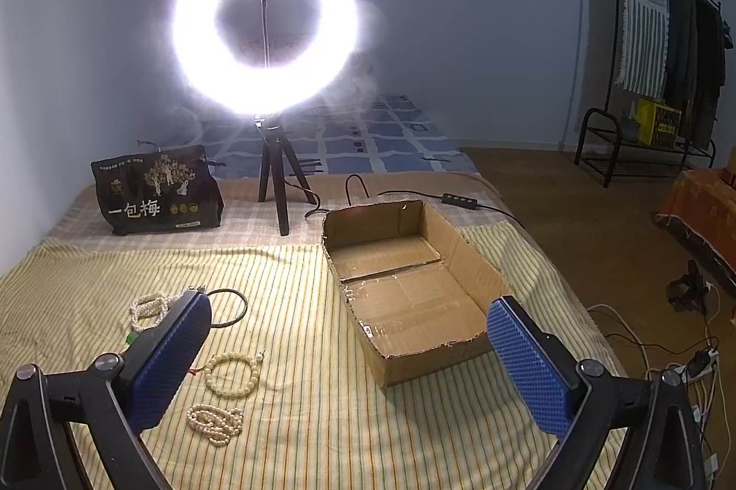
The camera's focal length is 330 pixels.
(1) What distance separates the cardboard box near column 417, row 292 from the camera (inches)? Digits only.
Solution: 16.3
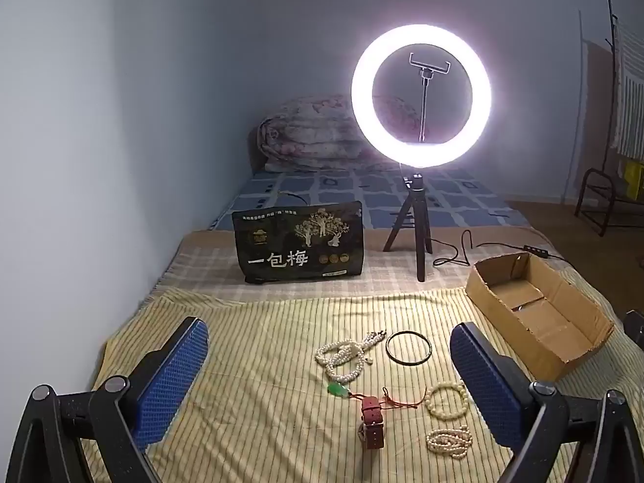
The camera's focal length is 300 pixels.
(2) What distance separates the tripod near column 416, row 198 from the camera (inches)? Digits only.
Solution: 22.1
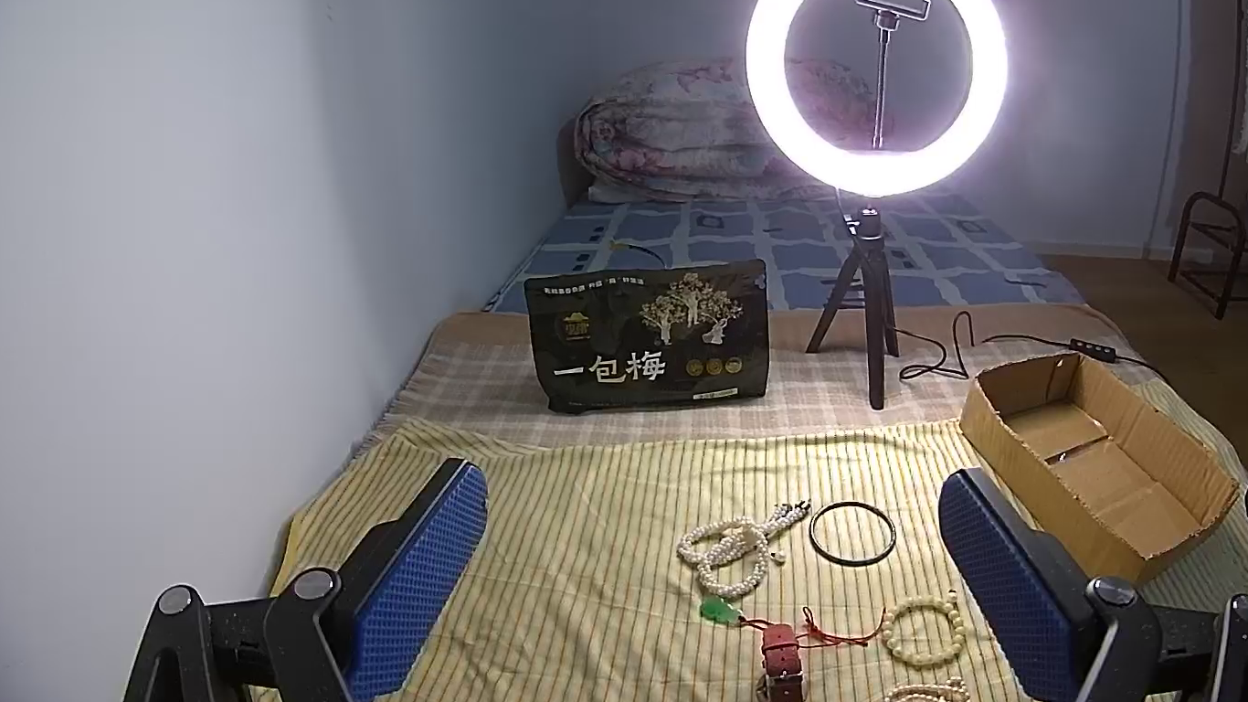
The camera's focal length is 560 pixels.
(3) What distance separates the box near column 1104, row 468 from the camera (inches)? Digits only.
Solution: 17.1
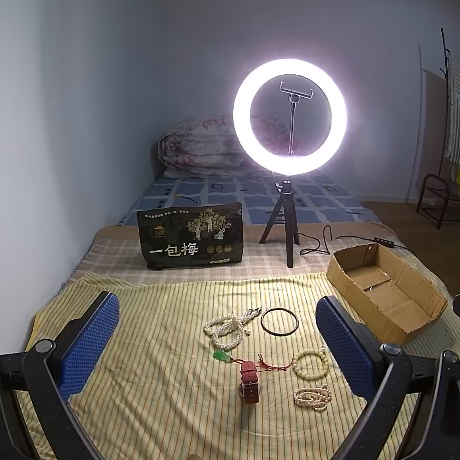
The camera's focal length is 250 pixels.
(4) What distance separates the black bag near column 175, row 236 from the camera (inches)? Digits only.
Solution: 21.7
